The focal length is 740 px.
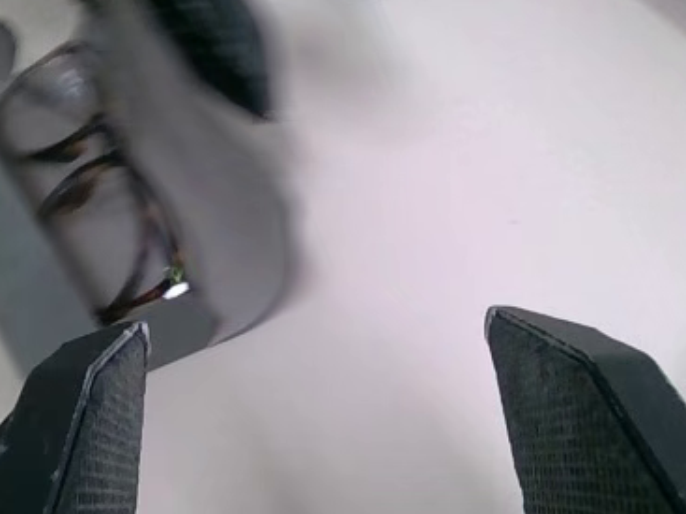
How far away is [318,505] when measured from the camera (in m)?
0.198

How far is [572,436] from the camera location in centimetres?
8.0

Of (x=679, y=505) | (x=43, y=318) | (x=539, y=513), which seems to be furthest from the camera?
(x=43, y=318)

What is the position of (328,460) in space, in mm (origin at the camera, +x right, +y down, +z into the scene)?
(-4, 58, 209)

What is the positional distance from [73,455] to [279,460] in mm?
146

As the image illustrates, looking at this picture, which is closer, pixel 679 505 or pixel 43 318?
pixel 679 505

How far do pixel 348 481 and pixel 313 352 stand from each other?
0.149 feet

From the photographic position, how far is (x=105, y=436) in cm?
7.4

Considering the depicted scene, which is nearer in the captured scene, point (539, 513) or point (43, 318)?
point (539, 513)

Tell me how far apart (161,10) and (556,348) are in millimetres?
183

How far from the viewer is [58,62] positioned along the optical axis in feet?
0.907

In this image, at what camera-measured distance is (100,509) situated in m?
0.069

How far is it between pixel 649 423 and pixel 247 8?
186 millimetres

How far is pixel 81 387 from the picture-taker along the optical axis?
7.0cm

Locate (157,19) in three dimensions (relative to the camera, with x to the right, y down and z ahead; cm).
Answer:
(-5.8, -7.4, 22.9)

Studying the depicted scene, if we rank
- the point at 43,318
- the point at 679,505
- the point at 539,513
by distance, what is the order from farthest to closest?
the point at 43,318 > the point at 539,513 > the point at 679,505

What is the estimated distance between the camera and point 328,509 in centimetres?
19.8

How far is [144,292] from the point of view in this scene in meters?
0.226

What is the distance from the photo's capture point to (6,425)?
0.067 metres

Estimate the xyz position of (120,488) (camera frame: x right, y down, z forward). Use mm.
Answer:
(-24, 26, 78)

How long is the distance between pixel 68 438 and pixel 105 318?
0.156 metres
